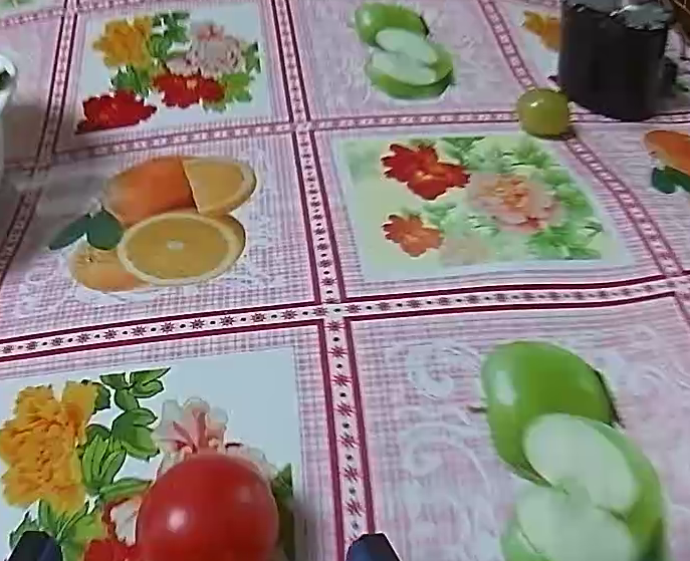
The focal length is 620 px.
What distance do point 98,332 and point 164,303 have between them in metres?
0.02

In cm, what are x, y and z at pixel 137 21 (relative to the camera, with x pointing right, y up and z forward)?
(-10.9, 15.3, 32.0)

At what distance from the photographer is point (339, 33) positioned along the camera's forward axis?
323mm

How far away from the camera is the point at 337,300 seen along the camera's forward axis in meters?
0.20

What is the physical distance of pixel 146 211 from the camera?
0.24 m

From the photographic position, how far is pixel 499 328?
188 mm

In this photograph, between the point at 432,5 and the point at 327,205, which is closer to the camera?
the point at 327,205

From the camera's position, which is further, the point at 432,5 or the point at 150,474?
the point at 432,5

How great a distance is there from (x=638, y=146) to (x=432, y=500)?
203 mm

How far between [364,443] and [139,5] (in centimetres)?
29.1

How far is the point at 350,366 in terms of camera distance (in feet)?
0.59

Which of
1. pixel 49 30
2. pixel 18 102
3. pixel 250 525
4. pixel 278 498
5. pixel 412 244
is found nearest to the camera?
pixel 250 525

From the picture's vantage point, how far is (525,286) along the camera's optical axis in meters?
0.20

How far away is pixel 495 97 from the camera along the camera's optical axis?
0.30m

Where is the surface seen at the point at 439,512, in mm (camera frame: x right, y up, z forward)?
(25, -56, 147)

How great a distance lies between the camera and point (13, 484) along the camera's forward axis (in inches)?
5.88

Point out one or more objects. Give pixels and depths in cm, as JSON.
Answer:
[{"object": "small green fruit", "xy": [543, 109], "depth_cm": 26.4}, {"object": "black container", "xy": [614, 47], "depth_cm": 26.2}, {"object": "red tomato", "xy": [207, 539], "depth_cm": 11.8}]

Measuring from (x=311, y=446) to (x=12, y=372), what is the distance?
101 mm
